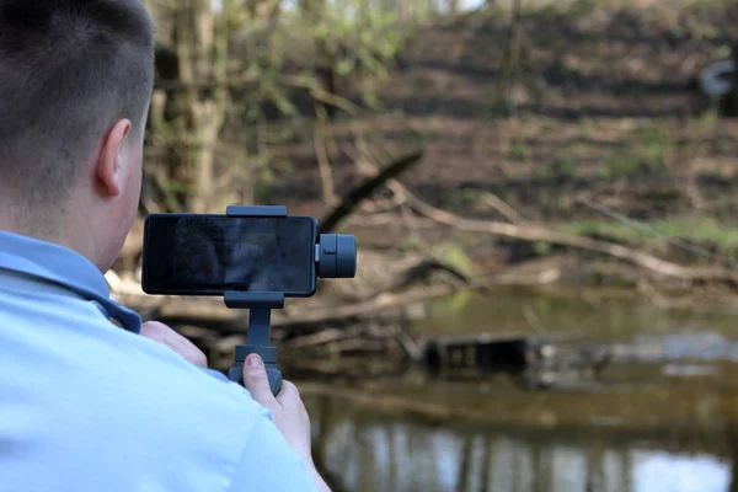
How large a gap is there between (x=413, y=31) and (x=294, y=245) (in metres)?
20.7

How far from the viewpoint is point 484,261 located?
1414 cm

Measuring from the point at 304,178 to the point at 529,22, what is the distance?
7.03 meters

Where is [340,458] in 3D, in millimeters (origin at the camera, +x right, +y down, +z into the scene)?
(-170, 1248, 5969)

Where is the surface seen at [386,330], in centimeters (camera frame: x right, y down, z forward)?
(15, 73, 877)

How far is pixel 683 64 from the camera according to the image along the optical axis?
63.8ft

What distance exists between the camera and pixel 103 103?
3.46 ft

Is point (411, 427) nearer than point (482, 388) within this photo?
Yes

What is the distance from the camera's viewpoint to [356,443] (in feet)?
20.7

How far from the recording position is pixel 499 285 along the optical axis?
1191cm

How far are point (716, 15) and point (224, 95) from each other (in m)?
14.0

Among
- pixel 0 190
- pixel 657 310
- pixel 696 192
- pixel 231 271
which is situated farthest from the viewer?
pixel 696 192

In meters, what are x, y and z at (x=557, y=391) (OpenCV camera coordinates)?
(1.43, 1.11, 7.70)

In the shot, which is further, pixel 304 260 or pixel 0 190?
pixel 304 260

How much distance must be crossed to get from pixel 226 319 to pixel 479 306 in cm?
403

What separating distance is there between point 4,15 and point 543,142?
17129 mm

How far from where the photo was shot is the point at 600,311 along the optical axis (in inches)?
432

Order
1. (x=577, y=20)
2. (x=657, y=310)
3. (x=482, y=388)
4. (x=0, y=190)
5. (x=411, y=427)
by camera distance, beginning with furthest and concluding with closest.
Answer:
1. (x=577, y=20)
2. (x=657, y=310)
3. (x=482, y=388)
4. (x=411, y=427)
5. (x=0, y=190)

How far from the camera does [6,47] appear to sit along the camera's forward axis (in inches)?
40.8

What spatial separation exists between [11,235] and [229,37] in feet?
31.3

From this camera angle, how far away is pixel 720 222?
14906mm

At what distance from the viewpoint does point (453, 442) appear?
630 cm

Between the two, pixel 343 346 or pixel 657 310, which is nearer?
pixel 343 346
